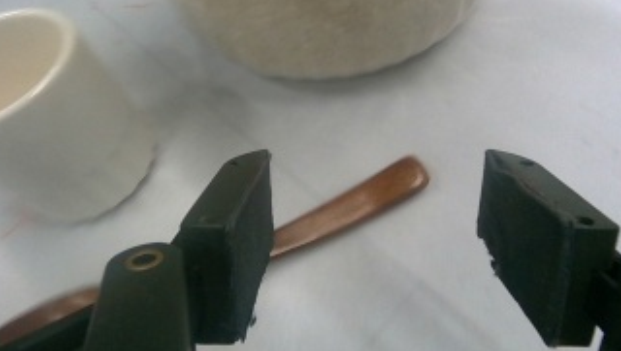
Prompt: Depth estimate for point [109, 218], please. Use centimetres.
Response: Approximately 19.3 centimetres.

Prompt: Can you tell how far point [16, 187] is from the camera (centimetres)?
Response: Approximately 16.2 centimetres.

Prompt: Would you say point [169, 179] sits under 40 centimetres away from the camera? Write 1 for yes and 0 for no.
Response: 1

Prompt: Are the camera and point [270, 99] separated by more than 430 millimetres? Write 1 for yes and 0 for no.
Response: 0

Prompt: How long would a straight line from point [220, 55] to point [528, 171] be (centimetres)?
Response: Approximately 19.1 centimetres.

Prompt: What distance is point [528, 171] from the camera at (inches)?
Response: Approximately 3.3 inches.

